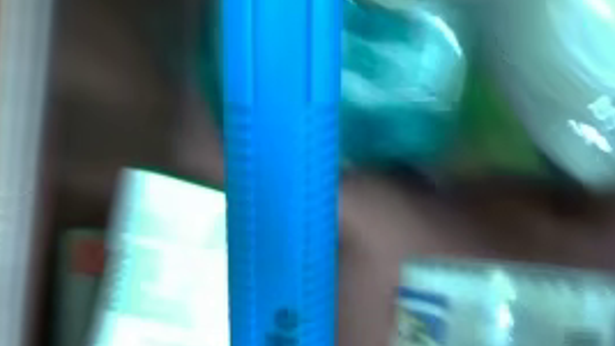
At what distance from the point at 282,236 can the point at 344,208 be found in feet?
0.650

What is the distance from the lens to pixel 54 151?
0.815 feet

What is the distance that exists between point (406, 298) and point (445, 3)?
0.089 m

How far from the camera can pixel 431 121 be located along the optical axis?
179 mm

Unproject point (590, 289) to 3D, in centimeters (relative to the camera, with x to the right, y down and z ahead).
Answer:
(7.7, 3.2, 20.3)

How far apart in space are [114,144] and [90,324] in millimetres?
72

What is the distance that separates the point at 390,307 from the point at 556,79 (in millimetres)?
130

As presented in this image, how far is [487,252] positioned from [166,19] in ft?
0.475

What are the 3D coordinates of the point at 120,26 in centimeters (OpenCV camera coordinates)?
(-6.4, -4.9, 25.6)

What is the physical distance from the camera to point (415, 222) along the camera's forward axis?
10.93 inches

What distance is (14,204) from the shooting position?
245 mm

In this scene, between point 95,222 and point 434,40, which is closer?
point 434,40

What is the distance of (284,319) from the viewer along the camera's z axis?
0.074 meters

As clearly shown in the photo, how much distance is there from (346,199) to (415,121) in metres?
0.095

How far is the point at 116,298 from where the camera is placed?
0.669ft

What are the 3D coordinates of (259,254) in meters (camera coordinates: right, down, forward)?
(-0.005, 0.008, 0.073)

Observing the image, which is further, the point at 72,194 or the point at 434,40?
the point at 72,194

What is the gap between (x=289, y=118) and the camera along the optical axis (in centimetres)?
7.0

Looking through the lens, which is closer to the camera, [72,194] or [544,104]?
[544,104]

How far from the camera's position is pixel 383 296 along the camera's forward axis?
27.2 centimetres

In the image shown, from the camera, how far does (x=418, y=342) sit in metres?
0.213
